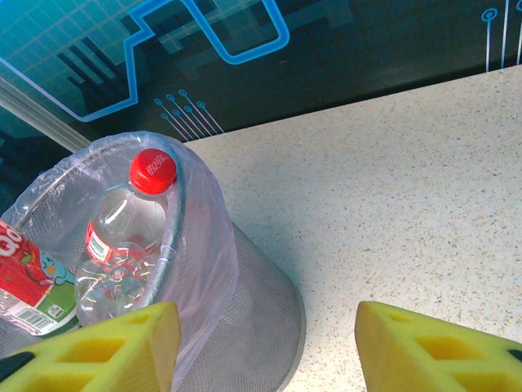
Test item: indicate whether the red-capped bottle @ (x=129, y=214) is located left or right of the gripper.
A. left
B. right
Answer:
A
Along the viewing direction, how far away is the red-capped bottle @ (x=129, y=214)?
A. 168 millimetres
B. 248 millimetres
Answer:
B
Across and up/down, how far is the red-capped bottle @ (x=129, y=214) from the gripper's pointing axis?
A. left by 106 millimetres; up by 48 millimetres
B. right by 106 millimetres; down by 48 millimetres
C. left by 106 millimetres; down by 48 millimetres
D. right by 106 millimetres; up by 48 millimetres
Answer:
C
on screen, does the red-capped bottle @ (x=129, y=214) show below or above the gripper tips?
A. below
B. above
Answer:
B
